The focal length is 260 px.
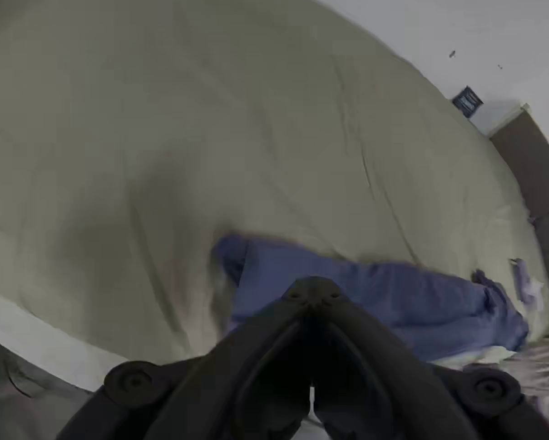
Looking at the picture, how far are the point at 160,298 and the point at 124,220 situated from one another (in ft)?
0.23

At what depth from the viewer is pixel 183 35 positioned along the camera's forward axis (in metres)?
0.30

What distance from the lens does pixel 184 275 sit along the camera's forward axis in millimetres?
205

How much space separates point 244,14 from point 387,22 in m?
0.82

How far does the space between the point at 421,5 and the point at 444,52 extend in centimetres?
27.3

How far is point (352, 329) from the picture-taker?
7.6cm

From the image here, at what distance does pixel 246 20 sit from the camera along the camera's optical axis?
1.238 ft

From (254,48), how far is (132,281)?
36.8 centimetres

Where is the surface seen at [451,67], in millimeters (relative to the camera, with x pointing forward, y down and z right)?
(890, -724, 855)

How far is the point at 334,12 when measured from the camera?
686 mm

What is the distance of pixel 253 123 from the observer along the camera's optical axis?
292 mm

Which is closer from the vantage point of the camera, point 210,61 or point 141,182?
point 141,182

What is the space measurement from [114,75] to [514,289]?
997 millimetres

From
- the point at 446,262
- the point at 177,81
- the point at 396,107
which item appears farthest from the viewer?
the point at 396,107

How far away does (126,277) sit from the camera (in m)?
0.18

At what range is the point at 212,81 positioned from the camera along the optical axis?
28.8cm

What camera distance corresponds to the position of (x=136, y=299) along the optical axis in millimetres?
181

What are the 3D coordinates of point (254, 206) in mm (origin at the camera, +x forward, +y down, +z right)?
(255, -13, -19)

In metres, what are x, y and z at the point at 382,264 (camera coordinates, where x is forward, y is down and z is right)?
(0.284, 0.056, 0.124)

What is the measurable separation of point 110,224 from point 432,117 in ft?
2.61

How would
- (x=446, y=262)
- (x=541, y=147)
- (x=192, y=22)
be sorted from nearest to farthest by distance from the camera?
(x=192, y=22)
(x=446, y=262)
(x=541, y=147)

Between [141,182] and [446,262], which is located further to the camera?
[446,262]

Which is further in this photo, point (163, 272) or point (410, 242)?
point (410, 242)
